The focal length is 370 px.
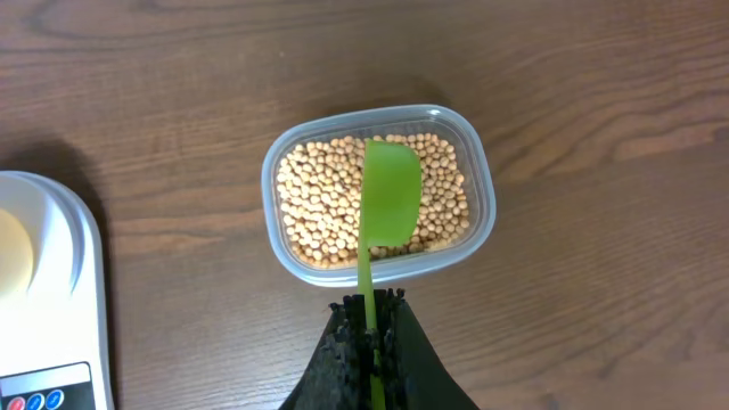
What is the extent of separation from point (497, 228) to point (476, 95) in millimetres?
130

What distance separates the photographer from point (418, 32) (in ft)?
1.202

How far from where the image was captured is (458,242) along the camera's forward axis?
0.871 feet

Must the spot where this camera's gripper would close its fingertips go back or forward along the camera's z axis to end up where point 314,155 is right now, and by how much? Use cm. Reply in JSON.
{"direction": "forward", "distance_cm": 18.1}

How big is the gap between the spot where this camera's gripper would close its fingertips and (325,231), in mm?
175

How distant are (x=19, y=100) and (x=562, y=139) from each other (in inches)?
20.06

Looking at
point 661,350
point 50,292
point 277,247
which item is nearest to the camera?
point 277,247

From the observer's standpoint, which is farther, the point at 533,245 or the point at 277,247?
the point at 533,245

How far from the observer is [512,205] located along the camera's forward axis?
337 mm

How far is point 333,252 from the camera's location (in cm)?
26.7

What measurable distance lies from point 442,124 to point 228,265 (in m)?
0.213

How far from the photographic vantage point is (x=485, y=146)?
34.6cm

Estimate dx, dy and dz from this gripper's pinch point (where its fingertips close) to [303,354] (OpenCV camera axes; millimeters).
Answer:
(-48, 92, 212)

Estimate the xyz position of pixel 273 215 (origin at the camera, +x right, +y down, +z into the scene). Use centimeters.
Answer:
(-6.0, 0.9, 25.4)

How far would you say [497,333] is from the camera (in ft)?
1.034

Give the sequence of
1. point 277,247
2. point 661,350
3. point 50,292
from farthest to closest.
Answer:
1. point 661,350
2. point 50,292
3. point 277,247

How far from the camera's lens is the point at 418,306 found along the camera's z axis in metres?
0.317

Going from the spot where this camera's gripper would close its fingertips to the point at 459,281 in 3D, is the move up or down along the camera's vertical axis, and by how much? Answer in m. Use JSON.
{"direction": "down", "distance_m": 0.034}

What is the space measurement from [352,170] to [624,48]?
0.317 metres

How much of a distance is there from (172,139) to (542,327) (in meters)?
0.370

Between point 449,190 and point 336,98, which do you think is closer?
point 449,190

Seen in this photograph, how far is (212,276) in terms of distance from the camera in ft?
1.038

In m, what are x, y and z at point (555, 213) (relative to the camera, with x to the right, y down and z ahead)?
(0.178, 0.010, 0.336)

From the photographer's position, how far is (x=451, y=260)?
254 millimetres

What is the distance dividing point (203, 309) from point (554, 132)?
0.357 m

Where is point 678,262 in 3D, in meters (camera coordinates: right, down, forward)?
(0.287, 0.054, 0.331)

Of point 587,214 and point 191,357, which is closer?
point 191,357
